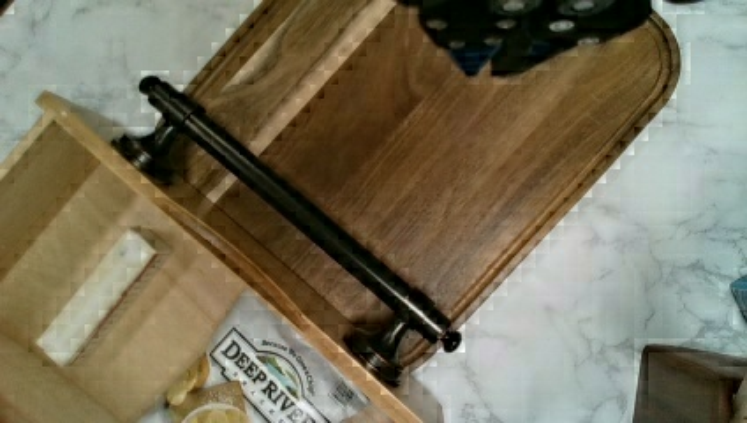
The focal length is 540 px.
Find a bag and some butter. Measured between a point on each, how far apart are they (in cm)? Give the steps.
Bag: pixel (268, 379), depth: about 41.2 cm
Butter: pixel (96, 296), depth: about 42.7 cm
Difference across the image: about 15.1 cm
Depth difference = 42.7 - 41.2 = 1.5 cm
Straight-line distance = sqrt(difference across the image^2 + depth difference^2) = sqrt(15.1^2 + 1.5^2) = 15.2 cm
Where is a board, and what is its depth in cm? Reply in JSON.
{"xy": [458, 159], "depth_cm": 45.2}
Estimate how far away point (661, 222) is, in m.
0.452
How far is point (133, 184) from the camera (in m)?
0.377
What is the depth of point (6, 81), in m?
0.515
